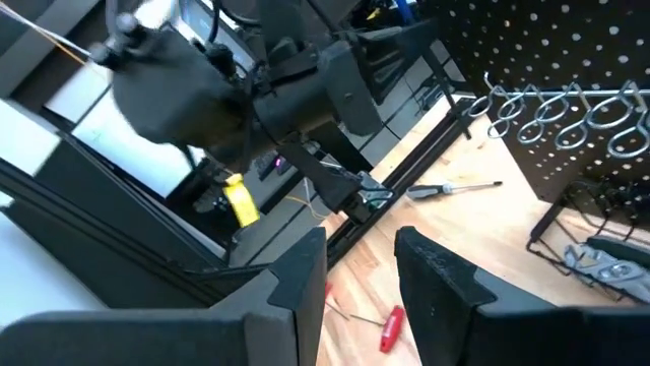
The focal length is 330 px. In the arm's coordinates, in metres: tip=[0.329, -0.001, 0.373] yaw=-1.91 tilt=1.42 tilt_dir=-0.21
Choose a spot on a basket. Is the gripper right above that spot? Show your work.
Basket: pixel (599, 258)
Spot straight below the gripper: below the picture
Error right in the picture ~ 0.093 m
Error up in the picture ~ 0.188 m
Picture right, in the arm's axes = (cos(yaw), sin(yaw)) = (cos(-1.91), sin(-1.91)) = (-0.333, -0.943)
Picture up, in the arm's axes = (-sin(yaw), cos(yaw)) = (0.943, -0.333)
Move = error right * picture right + error up * picture up = 0.093 * (-0.333, -0.943) + 0.188 * (0.943, -0.333) = (0.146, -0.150) m
Goal = tip + move = (0.329, -0.001) + (0.146, -0.150) = (0.475, -0.151) m
Length of the move = sqrt(0.146**2 + (-0.150)**2) = 0.209 m
Lined up (within 0.02 m)? 0.209 >= 0.02, so no
